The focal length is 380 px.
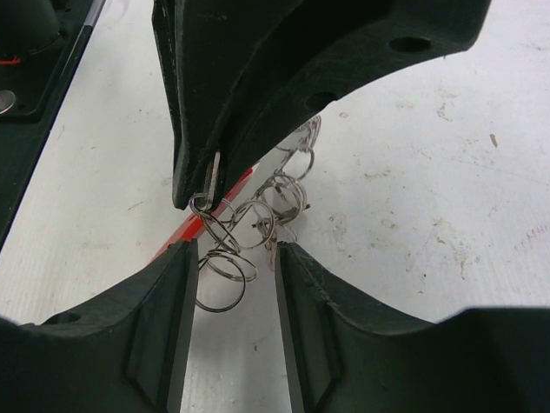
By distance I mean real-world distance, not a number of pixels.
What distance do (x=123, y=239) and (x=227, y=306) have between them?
8.4cm

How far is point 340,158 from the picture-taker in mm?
279

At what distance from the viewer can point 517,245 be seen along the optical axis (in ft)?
0.80

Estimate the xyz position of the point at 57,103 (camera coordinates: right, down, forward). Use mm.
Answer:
(-189, -90, 311)

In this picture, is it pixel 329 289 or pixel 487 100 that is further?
pixel 487 100

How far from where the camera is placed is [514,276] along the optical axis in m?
0.23

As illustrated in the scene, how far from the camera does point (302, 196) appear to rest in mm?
259

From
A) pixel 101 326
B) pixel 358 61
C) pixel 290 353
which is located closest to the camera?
pixel 101 326

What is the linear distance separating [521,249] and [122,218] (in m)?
0.26

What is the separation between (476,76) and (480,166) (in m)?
0.10

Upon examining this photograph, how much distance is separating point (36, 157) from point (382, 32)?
0.29 m

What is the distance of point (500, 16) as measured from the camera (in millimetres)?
369

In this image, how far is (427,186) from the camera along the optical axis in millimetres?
267

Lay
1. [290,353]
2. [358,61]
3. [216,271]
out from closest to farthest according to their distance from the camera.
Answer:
[358,61], [290,353], [216,271]

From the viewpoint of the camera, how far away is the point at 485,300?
0.23m

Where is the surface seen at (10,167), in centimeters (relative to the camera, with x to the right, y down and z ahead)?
(-20.4, -3.0, 27.2)

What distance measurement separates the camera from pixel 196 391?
7.71 inches

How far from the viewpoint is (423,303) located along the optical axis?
22.3cm

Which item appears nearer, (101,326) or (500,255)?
(101,326)

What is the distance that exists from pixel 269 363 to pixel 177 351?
0.350ft

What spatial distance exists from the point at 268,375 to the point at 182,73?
0.17 metres

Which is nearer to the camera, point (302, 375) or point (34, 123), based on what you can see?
point (302, 375)

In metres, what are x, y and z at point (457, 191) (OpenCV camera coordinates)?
(0.122, -0.010, 0.265)
